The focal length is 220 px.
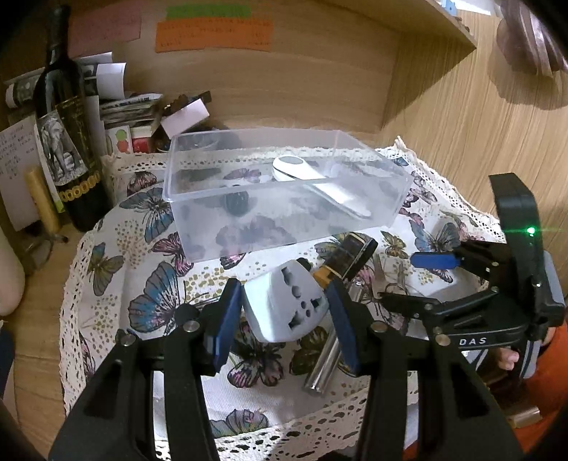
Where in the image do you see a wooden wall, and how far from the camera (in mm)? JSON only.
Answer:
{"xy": [467, 139], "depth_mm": 289}

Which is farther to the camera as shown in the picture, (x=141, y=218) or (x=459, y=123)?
(x=459, y=123)

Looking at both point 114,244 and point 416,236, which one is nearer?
point 114,244

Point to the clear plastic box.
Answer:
(199, 211)

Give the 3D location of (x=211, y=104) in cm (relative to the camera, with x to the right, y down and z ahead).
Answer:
(-13.2, -22.8, 34.2)

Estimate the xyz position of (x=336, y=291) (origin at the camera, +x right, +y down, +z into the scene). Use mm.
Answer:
(25, 29, 101)

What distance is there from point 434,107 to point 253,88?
14.74 inches

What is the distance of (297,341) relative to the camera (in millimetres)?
150

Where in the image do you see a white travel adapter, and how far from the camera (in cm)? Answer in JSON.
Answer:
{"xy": [286, 302], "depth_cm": 10.1}

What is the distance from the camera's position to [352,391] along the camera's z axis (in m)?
0.119

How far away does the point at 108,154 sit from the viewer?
0.218m

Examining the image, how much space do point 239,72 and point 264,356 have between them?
41.8 centimetres

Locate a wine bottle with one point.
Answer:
[65, 139]

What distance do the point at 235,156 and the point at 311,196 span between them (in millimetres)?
191

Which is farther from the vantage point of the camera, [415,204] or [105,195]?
[415,204]

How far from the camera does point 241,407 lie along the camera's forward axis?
105 millimetres

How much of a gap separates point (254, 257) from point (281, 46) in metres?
0.377

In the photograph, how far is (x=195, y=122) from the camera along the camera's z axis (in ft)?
0.946

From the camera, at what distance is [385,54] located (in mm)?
360

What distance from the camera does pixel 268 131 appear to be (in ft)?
0.943

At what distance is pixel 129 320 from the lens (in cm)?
13.1
